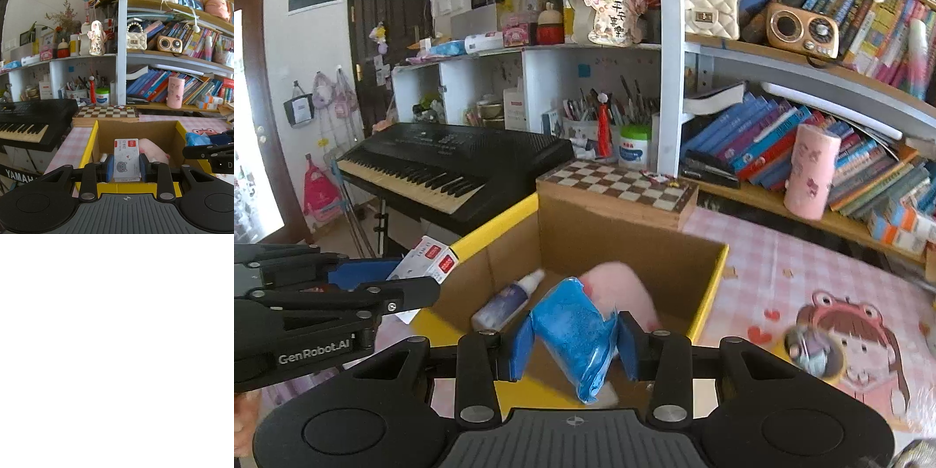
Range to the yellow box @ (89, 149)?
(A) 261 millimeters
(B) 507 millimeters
A
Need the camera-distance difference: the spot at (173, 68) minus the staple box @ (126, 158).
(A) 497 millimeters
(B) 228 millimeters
A
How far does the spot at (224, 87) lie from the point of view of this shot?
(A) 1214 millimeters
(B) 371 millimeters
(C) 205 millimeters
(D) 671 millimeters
D
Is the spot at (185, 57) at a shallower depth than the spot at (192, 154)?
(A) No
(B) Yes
A
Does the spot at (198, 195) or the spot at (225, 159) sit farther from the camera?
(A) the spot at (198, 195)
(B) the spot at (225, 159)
B
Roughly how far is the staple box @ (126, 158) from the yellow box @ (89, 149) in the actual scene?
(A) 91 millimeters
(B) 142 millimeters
B
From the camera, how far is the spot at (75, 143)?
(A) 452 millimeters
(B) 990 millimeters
A
